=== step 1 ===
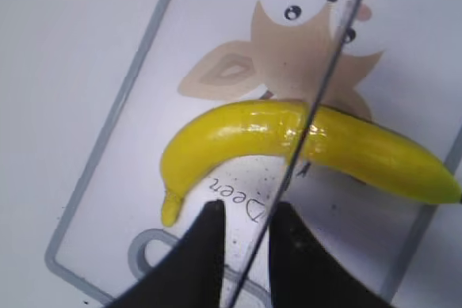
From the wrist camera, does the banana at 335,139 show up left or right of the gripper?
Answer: Right
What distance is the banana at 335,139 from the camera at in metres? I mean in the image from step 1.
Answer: 0.219m
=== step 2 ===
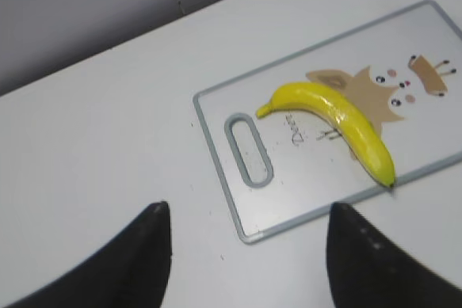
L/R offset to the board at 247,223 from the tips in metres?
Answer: Right by 0.005m
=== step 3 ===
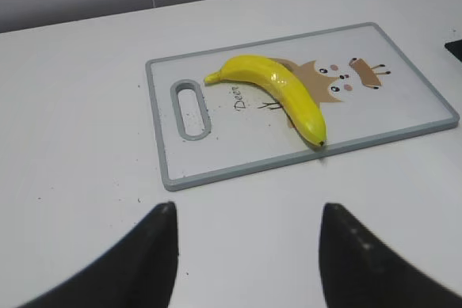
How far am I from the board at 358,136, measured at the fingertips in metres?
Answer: 0.355m
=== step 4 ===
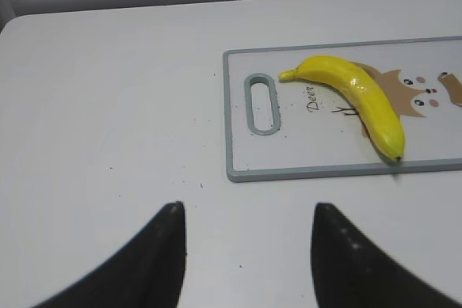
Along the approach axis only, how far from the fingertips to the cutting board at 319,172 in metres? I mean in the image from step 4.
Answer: 0.260m
